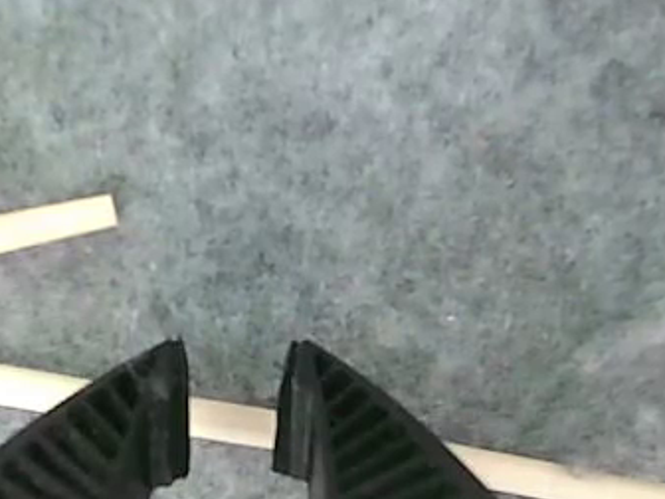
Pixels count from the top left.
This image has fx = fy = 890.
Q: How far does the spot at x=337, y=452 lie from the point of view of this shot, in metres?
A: Roughly 0.107 m.
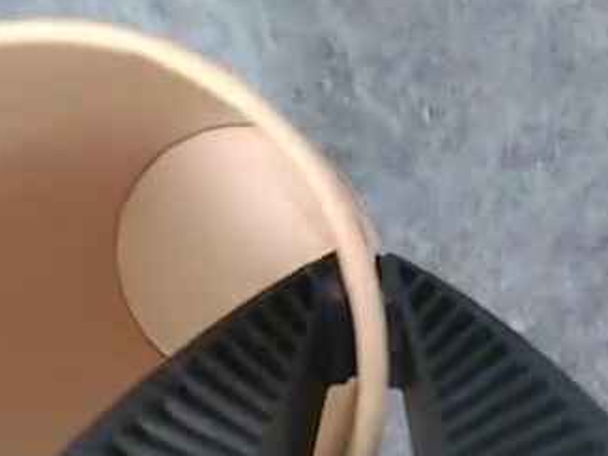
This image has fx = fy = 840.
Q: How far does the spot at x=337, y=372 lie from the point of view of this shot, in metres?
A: Roughly 0.122 m.
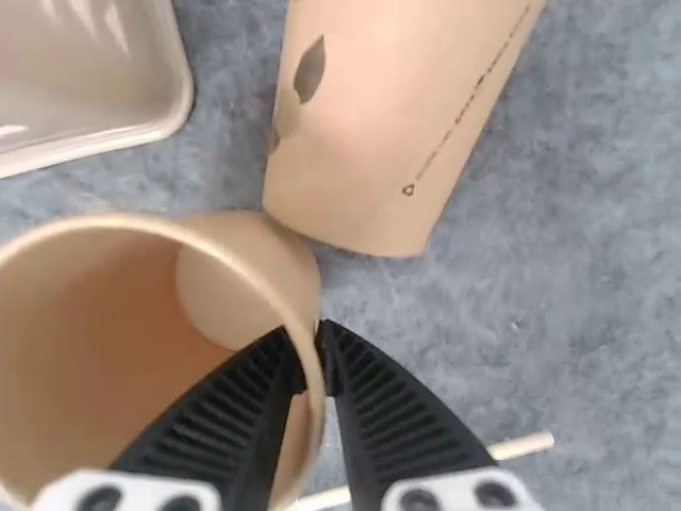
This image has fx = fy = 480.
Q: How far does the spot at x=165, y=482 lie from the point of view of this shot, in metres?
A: Roughly 0.074 m.
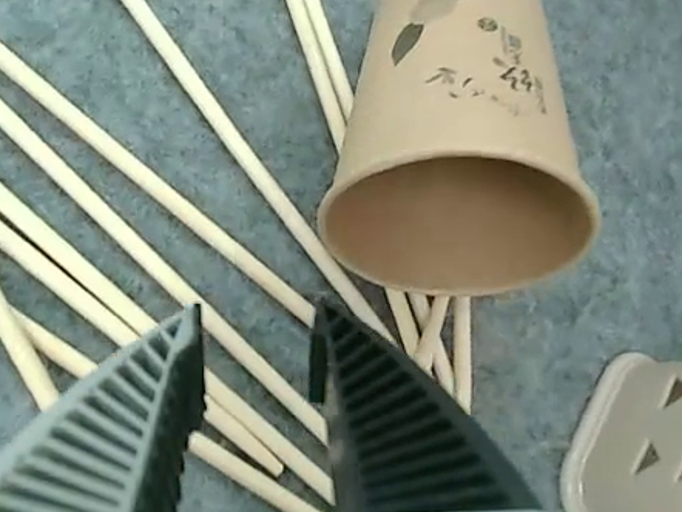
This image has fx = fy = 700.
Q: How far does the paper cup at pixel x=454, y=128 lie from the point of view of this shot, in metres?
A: Roughly 0.165 m.
